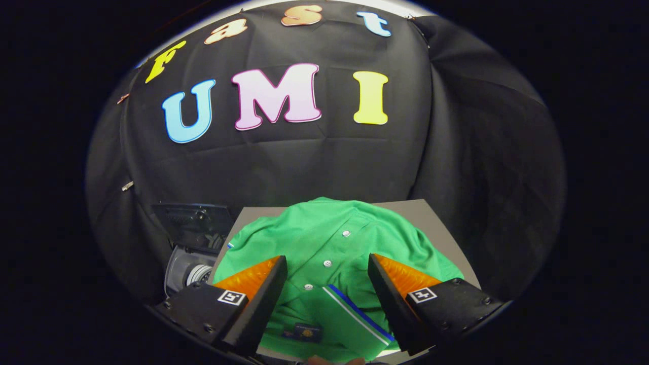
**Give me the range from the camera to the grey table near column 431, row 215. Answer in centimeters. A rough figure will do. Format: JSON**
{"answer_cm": 25}

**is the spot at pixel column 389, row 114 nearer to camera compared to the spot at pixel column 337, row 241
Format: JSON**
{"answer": false}

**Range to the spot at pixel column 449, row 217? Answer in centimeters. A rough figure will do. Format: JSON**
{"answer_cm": 65}

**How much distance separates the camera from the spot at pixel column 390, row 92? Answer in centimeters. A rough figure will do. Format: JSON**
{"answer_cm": 57}

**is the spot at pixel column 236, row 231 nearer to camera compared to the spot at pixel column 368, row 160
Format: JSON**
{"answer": true}

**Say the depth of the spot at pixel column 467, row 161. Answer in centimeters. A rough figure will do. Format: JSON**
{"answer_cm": 52}

